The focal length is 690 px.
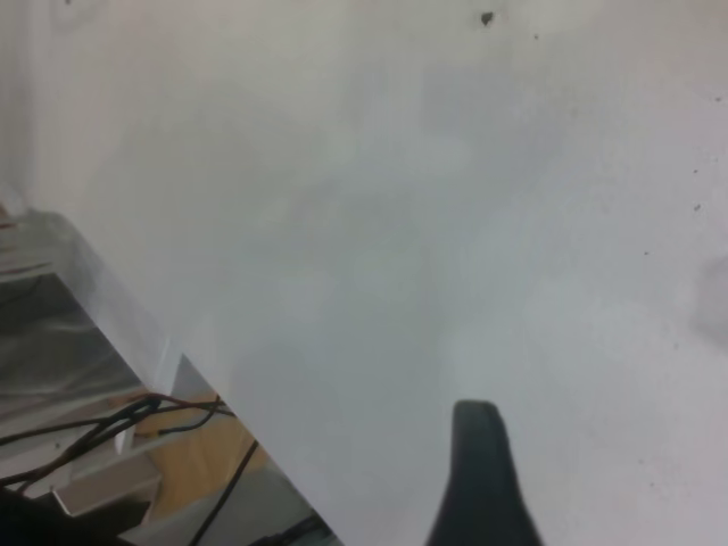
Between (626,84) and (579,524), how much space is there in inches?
5.75

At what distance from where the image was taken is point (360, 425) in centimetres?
30.7

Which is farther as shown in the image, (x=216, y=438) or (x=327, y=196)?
(x=216, y=438)

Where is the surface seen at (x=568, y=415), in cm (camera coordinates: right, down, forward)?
(7.1, 4.6, 23.5)

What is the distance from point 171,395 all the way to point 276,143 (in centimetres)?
91.3

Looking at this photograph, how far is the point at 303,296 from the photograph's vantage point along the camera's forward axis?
316 millimetres

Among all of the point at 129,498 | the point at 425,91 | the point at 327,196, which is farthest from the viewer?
the point at 129,498

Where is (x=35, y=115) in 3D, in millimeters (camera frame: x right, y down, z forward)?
(-215, -109, 466)

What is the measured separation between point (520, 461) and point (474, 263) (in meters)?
0.07

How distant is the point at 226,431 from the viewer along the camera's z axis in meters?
2.15

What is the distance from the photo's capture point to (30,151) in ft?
1.59

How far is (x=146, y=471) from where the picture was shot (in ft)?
8.36

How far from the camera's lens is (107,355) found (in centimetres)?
124.3

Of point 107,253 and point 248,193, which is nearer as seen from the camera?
point 248,193

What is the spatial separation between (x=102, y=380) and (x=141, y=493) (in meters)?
1.48

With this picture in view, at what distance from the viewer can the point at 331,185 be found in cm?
29.0

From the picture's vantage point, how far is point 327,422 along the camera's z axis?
1.056ft

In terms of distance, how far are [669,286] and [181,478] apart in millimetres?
2426

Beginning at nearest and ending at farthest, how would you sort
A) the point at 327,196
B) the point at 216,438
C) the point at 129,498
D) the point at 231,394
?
the point at 327,196, the point at 231,394, the point at 216,438, the point at 129,498

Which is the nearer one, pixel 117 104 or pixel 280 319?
pixel 280 319

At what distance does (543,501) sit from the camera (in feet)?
0.81

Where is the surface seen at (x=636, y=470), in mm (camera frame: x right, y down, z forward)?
(88, 61, 222)

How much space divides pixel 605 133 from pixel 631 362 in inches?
2.78
